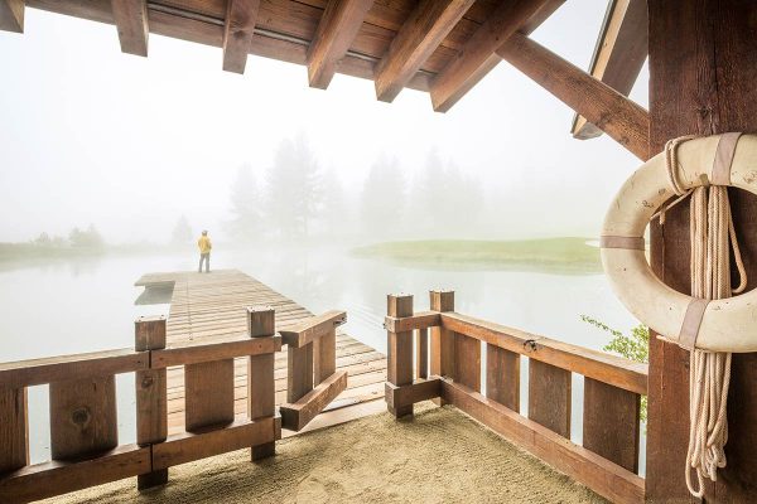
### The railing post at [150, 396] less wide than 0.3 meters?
yes

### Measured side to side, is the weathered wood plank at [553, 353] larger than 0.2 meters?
no

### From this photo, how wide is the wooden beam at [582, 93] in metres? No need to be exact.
0.2 meters

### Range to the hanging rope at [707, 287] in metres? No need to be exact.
1.6 meters

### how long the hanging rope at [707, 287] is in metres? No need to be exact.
1.4 meters

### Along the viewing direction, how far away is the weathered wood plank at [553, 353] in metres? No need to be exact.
2.3 meters

